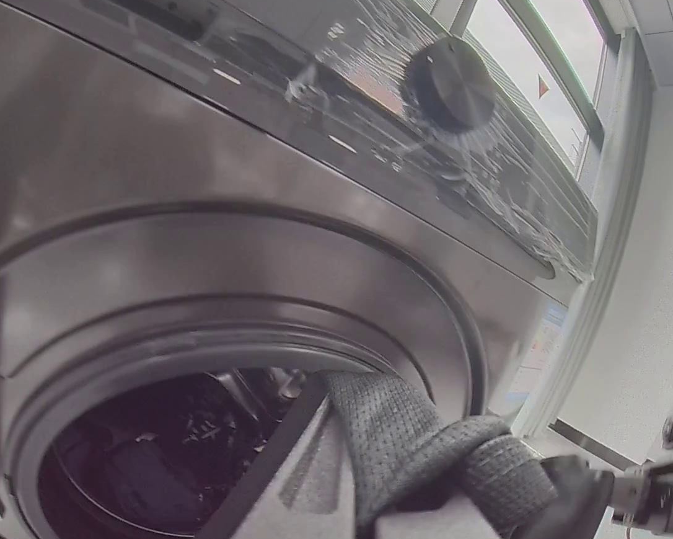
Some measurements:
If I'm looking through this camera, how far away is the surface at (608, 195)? I'd estimate 1.555 m.
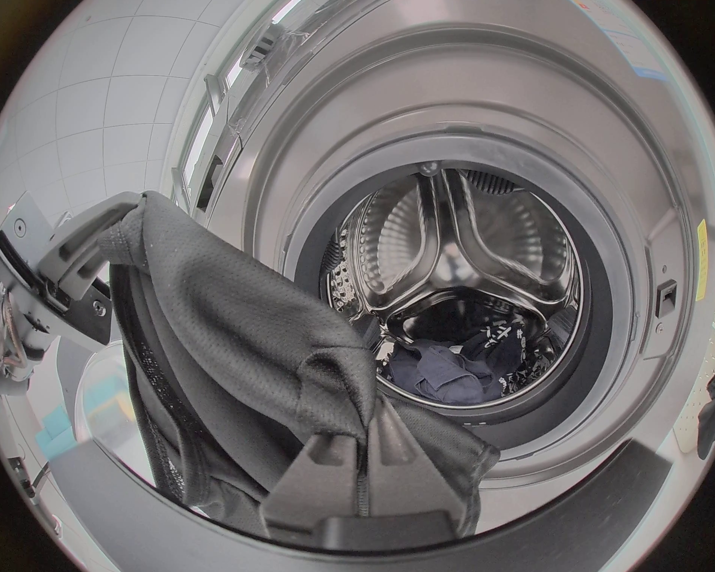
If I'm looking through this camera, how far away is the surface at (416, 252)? I'd estimate 0.407 m.
